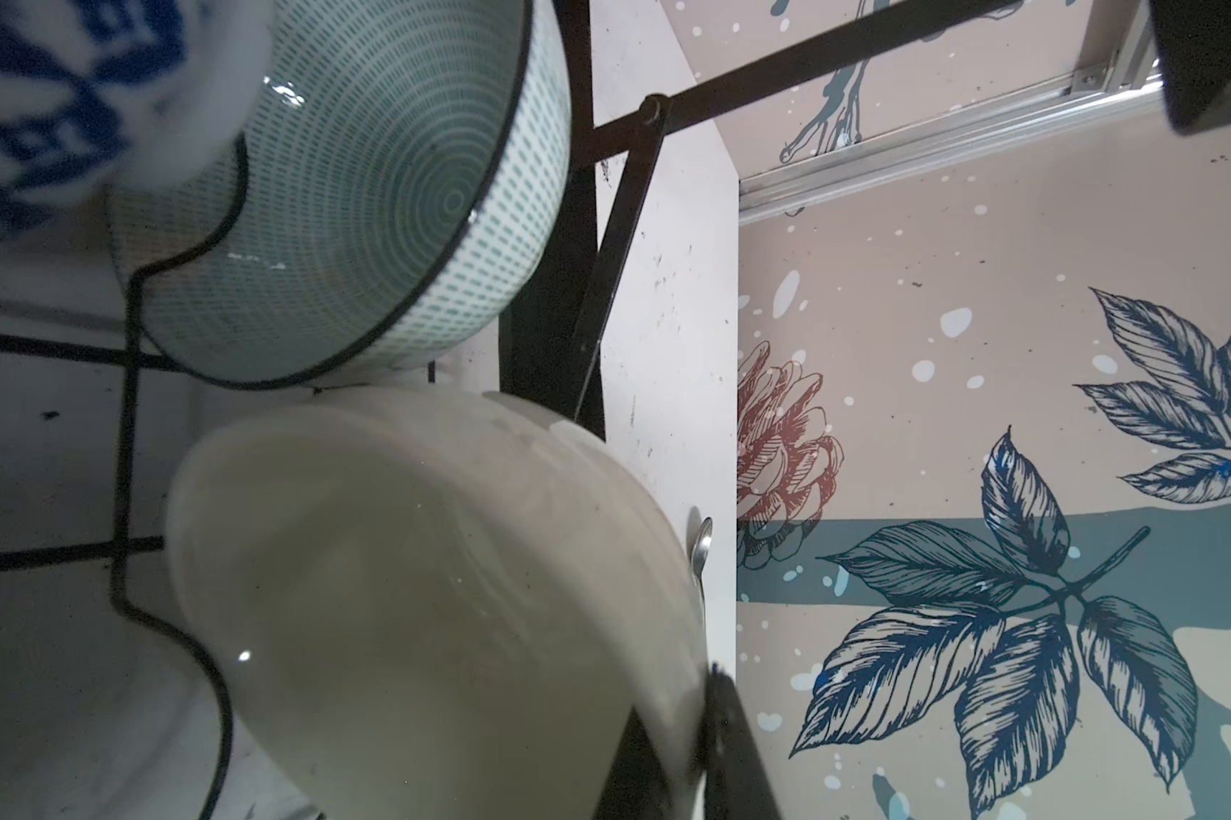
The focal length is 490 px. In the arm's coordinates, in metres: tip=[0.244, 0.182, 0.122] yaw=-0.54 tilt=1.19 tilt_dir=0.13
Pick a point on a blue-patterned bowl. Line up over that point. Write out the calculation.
Blue-patterned bowl: pixel (411, 120)
Where the gripper would land: (323, 629)
Error right in the picture: about -0.016 m, after correcting for the viewing angle (in raw pixels, the point is right of the landing spot)
Error up in the picture: about 0.133 m
Picture right, in the arm's axes = (cos(yaw), sin(yaw)) = (cos(-0.54), sin(-0.54)) = (0.858, -0.514)
Picture up, in the arm's axes = (-sin(yaw), cos(yaw)) = (0.514, 0.858)
Move = error right * picture right + error up * picture up = -0.016 * (0.858, -0.514) + 0.133 * (0.514, 0.858) = (0.055, 0.122) m
New position = tip + move = (0.244, 0.182) + (0.055, 0.122) = (0.299, 0.304) m
Length of the move = sqrt(0.055^2 + 0.122^2) = 0.134 m
Lined up to begin with (within 0.02 m)? 0.134 >= 0.02, so no
